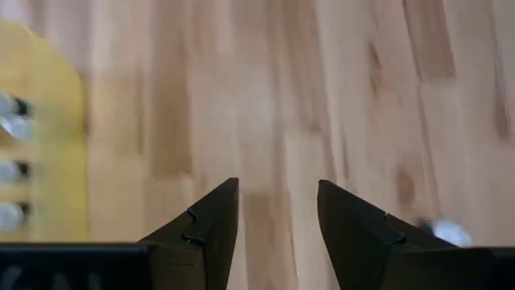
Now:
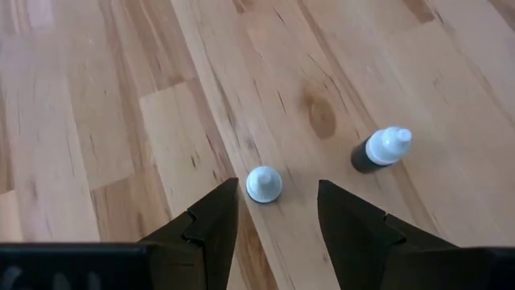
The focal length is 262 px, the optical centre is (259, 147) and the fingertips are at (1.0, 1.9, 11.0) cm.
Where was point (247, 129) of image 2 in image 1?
[355, 181]
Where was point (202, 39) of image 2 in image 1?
[340, 106]
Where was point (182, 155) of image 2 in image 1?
[307, 189]
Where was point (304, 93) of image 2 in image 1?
[400, 169]
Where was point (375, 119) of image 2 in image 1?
[441, 203]
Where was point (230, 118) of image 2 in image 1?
[346, 170]
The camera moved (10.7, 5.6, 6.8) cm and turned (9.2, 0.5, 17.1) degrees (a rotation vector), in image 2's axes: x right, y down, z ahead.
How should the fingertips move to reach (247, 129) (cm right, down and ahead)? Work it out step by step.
Match in image 1: (355, 181)
Lens distortion: small
With the camera's turn undone = (355, 181) rotated by (-9.2, -0.5, -17.1) degrees = (367, 194)
Shift in x = 367 − 247 = 120 px
Pixels from centre = 367 − 259 = 108 px
Depth = (focal length × move right − pixels from centre × move ahead) ÷ shift = (262 × 10.7 − 108 × 6.8) ÷ 120 = (2803.4 − 734.4) ÷ 120 = 2069 ÷ 120 = 17.2 cm
Right of the camera = (x − centre x) × depth ÷ focal length = (247 − 259) × 17.2 ÷ 262 = -0.8 cm
Down from the camera = (y − centre y) × depth ÷ focal length = (129 − 147) × 17.2 ÷ 262 = -1.2 cm
From the fingertips = (right, down, depth) − fingertips = (-0.8, -1.2, 17.2) − (1.0, 1.9, 11.0) = (-1.8, -3.1, 6.2) cm
Between the fingers? no
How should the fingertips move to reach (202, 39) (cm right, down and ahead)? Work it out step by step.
Match in image 1: (340, 106)
Lens distortion: small
With the camera's turn undone = (340, 106) rotated by (-9.2, -0.5, -17.1) degrees = (327, 127)
Shift in x = 327 − 202 = 125 px
Pixels from centre = 327 − 259 = 68 px
Depth = (focal length × move right − pixels from centre × move ahead) ÷ shift = (262 × 10.7 − 68 × 6.8) ÷ 125 = (2803.4 − 462.4) ÷ 125 = 2341 ÷ 125 = 18.7 cm
Right of the camera = (x − centre x) × depth ÷ focal length = (202 − 259) × 18.7 ÷ 262 = -4.1 cm
Down from the camera = (y − centre y) × depth ÷ focal length = (39 − 147) × 18.7 ÷ 262 = -7.7 cm
From the fingertips = (right, down, depth) − fingertips = (-4.1, -7.7, 18.7) − (1.0, 1.9, 11.0) = (-5.1, -9.6, 7.7) cm
Between the fingers? no
